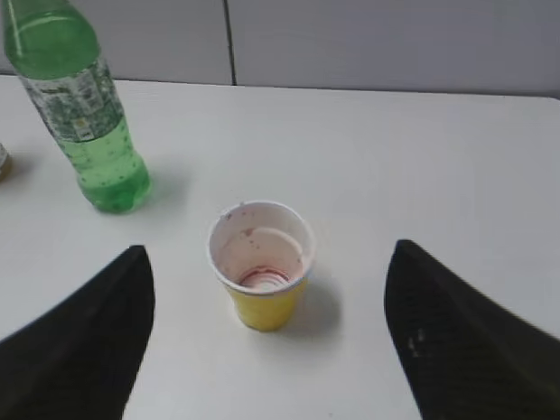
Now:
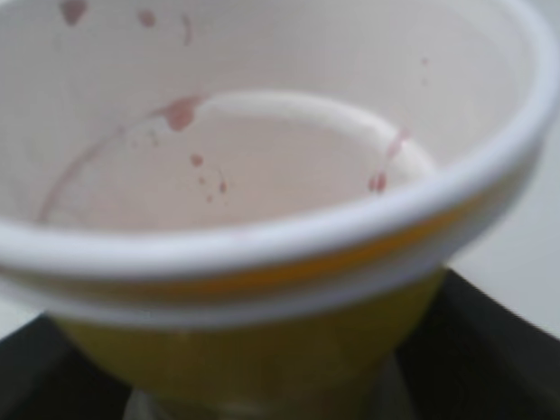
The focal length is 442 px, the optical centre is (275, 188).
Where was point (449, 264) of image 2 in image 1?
[328, 274]
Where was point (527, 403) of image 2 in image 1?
on the gripper
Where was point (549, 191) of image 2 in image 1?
[376, 252]
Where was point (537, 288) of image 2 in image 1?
[353, 287]
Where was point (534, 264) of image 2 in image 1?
[356, 279]
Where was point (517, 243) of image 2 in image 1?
[354, 270]
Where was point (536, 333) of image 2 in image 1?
on the gripper
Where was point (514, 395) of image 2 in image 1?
on the gripper
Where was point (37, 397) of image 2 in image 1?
on the gripper
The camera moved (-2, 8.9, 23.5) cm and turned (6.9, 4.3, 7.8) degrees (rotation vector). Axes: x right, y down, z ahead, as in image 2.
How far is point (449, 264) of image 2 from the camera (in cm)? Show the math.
Same point in image 1: (328, 274)
Lens distortion: small
Corrected for the turn = (328, 274) rotated by (-6.9, -4.3, -7.8) degrees = (311, 324)
Disparity in x = 311 - 449 = -138 px
Pixels from centre = 311 - 275 = 36 px
Depth = (focal length * move right - pixels from centre * move ahead) / disparity = (442 * (-2) - 36 * 23.5) / (-138) = (-884 - 846) / (-138) = -1730 / (-138) = 12.5 cm
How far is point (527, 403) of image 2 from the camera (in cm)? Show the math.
Same point in image 1: it moves with the camera, so can't triangulate
Depth: about 6.3 cm
